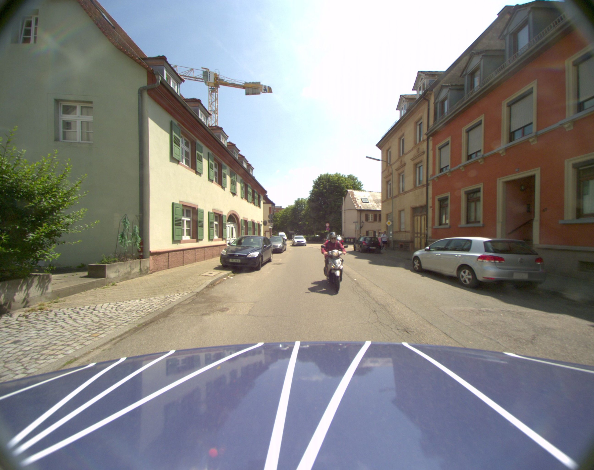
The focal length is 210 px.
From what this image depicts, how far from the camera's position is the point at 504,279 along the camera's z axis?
5211mm

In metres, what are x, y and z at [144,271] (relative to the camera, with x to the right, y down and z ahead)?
(-5.26, 1.16, 7.14)

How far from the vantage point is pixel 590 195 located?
669cm

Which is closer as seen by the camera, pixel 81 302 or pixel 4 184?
pixel 4 184

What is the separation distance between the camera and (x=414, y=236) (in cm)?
1673

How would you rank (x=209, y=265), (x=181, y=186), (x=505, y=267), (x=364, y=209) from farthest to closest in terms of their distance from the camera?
(x=364, y=209)
(x=209, y=265)
(x=181, y=186)
(x=505, y=267)

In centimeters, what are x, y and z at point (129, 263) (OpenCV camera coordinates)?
(-555, 85, 685)

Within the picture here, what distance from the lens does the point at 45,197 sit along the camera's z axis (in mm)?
4159

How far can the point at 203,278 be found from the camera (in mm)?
7417

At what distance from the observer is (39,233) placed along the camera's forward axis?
406 centimetres

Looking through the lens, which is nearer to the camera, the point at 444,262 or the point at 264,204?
the point at 444,262

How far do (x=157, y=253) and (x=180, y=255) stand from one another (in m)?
1.43

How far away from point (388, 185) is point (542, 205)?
14.5 metres

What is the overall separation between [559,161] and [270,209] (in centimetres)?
2776

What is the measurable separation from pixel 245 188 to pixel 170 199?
11.2 meters

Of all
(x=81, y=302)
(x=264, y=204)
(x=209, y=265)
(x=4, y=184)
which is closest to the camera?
(x=4, y=184)

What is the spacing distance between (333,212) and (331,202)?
4.93 metres

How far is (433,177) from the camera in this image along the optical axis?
1393 cm

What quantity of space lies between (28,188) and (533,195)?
641 inches

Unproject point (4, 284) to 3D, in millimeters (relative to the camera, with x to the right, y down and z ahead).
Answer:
(-5988, 964, 4245)

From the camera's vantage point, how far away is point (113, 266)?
20.5ft

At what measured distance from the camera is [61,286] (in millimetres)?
5283

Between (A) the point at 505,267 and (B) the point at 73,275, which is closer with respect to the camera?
(A) the point at 505,267
